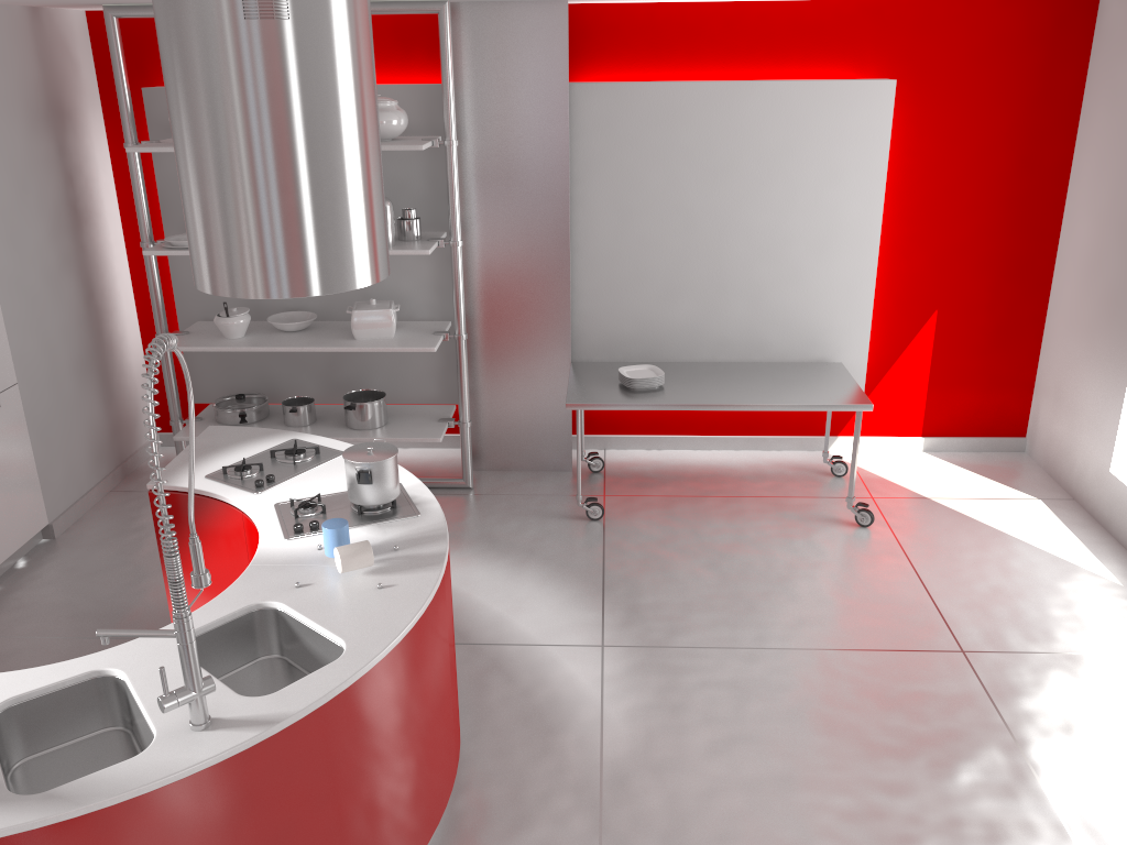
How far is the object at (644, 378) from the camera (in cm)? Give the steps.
Edge pixels: (618, 375), (664, 377)
Physical size ≈ 24.8 cm
Size in pixels = √((664 − 618)² + (377 − 375)²) = 46 px
Focal length ≈ 980 px
Depth = focal length × physical size ÷ size in pixels = 980 × 24.8 ÷ 46 = 528.3 cm
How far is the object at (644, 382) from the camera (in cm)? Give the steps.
Edge pixels: (619, 383), (664, 382)
Physical size ≈ 24.0 cm
Size in pixels = √((664 − 619)² + (383 − 382)²) = 45 px
Depth = focal length × physical size ÷ size in pixels = 980 × 24.0 ÷ 45 = 522.7 cm
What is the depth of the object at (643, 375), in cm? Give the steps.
Edge pixels: (618, 370), (664, 375)
Physical size ≈ 24.8 cm
Size in pixels = √((664 − 618)² + (375 − 370)²) = 46 px
Depth = focal length × physical size ÷ size in pixels = 980 × 24.8 ÷ 46 = 528.3 cm
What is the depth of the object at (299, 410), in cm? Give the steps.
Edge pixels: (282, 411), (315, 411)
Physical size ≈ 18.6 cm
Size in pixels = 315 − 282 = 33 px
Depth = focal length × physical size ÷ size in pixels = 980 × 18.6 ÷ 33 = 552.4 cm
